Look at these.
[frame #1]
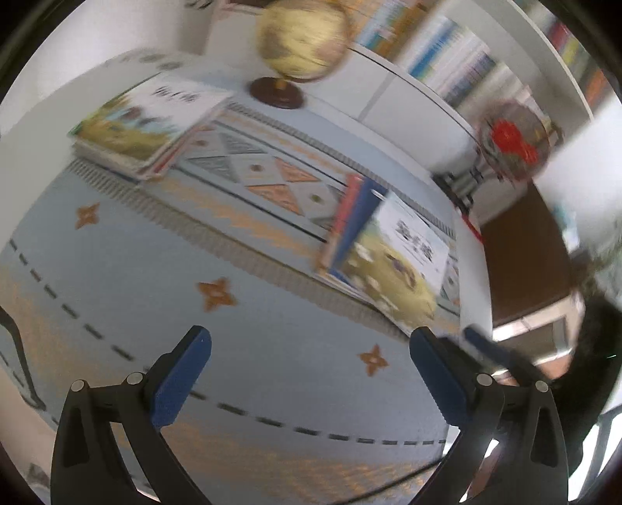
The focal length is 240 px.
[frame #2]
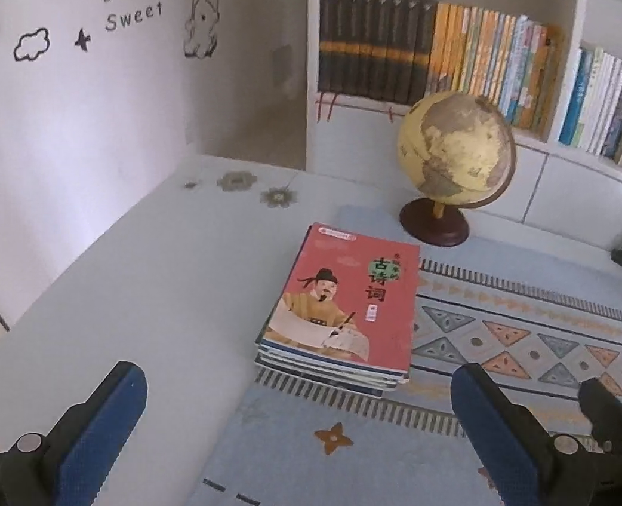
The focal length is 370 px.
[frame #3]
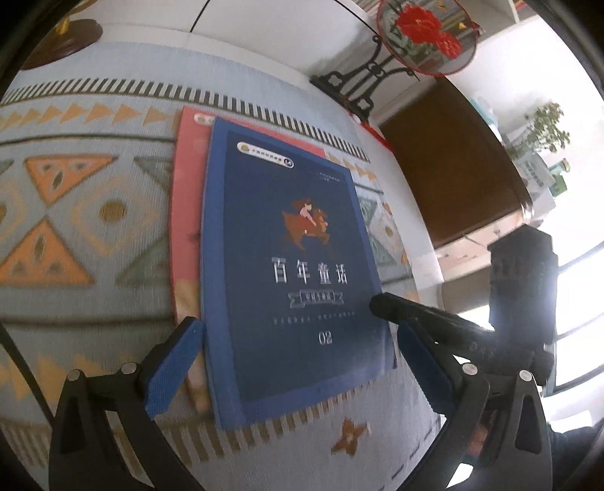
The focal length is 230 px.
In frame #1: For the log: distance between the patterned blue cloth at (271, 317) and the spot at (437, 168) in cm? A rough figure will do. Between the patterned blue cloth at (271, 317) and the spot at (437, 168), the distance is 61 cm.
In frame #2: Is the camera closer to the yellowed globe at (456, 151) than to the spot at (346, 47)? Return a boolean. True
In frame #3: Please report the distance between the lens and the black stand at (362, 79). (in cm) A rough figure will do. The black stand at (362, 79) is at a depth of 35 cm.
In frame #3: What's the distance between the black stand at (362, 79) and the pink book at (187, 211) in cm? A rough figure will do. The real-world distance between the black stand at (362, 79) and the pink book at (187, 211) is approximately 43 cm.
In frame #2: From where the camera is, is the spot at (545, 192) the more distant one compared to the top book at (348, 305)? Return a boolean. True
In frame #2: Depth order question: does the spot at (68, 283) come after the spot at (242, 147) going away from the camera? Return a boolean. False
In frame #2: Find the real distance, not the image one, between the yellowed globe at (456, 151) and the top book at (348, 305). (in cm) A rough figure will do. In the real scene, the yellowed globe at (456, 151) and the top book at (348, 305) are separated by 27 cm, point to point.
